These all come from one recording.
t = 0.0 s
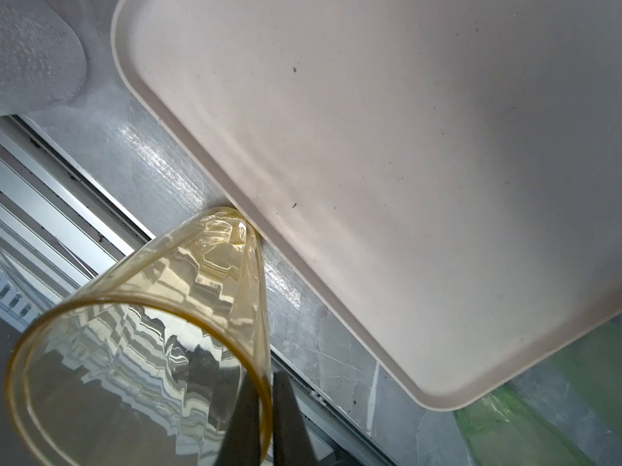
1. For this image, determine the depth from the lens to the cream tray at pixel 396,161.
around 20.4 centimeters
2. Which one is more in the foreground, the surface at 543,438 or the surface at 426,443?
the surface at 543,438
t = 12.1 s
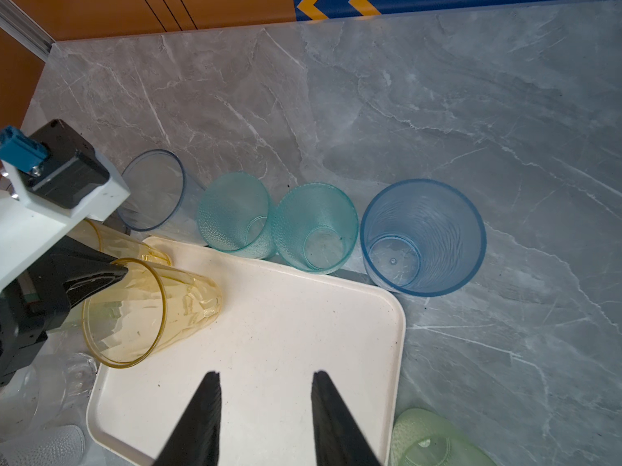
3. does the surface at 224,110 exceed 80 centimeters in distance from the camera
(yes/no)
no
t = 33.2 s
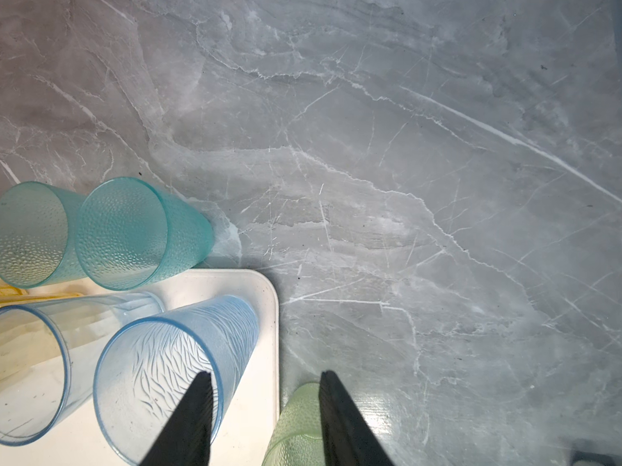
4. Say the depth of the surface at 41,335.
around 20.2 centimeters
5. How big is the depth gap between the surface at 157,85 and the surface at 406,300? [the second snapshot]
around 12.4 centimeters
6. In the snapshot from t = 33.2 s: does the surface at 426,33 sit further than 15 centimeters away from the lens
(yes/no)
yes
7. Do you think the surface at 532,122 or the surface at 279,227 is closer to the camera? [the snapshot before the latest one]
the surface at 279,227
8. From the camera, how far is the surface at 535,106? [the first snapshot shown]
around 20.3 centimeters
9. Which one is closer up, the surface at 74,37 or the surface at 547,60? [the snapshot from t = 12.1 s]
the surface at 547,60
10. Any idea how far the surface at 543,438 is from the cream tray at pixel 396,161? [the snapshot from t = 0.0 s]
around 21.2 centimeters
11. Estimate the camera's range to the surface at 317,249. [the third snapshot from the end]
around 21.8 centimeters
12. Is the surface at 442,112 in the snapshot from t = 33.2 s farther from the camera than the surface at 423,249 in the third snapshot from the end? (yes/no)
yes
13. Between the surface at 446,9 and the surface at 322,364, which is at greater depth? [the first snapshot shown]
the surface at 322,364
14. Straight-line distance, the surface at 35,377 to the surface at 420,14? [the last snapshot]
around 48.1 centimeters
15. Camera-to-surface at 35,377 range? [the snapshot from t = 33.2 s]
around 19.5 centimeters
